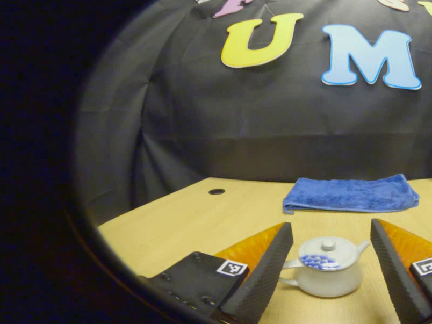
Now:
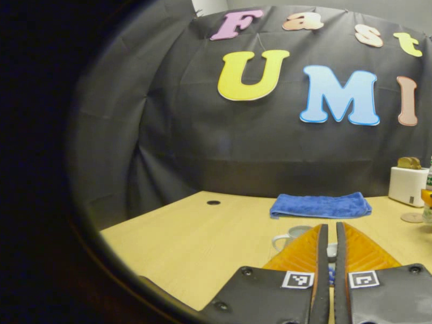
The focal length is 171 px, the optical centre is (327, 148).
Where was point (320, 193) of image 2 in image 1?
[351, 176]
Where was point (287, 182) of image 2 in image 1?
[309, 162]
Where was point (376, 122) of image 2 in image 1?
[417, 85]
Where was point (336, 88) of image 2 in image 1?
[365, 47]
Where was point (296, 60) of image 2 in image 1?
[311, 22]
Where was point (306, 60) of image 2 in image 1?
[324, 22]
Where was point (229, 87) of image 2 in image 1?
[233, 55]
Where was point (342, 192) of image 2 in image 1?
[379, 174]
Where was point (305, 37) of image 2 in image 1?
[320, 2]
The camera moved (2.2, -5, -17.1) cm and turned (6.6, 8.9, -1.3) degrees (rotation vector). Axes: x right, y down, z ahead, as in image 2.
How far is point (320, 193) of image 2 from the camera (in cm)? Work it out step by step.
In image 1: (351, 176)
Lens distortion: too large to triangulate
Depth ≈ 76.6 cm
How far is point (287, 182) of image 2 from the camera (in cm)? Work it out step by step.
In image 1: (309, 162)
Lens distortion: too large to triangulate
Depth ≈ 74.0 cm
